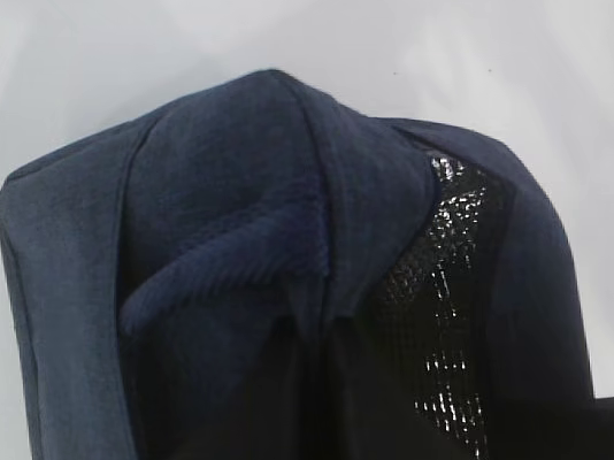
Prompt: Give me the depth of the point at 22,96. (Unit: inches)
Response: 11.6 in

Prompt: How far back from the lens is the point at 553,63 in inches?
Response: 17.6 in

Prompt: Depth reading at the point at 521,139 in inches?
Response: 16.7 in

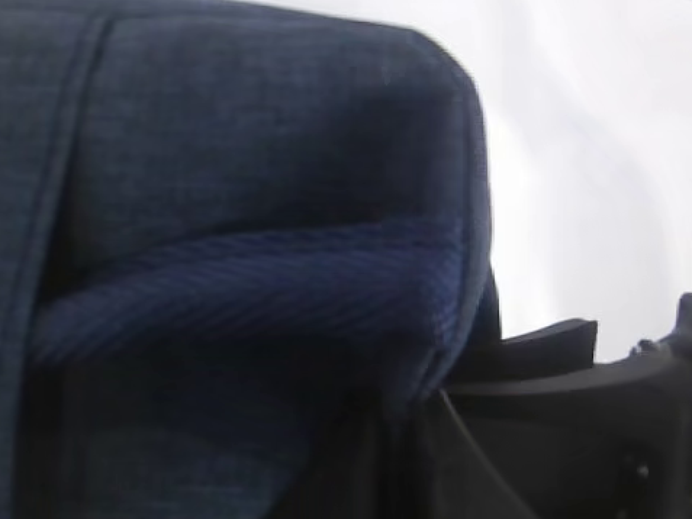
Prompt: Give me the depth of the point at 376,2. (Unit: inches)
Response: 16.7 in

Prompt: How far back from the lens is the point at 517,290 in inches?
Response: 18.2 in

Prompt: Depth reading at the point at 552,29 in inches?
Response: 20.2 in

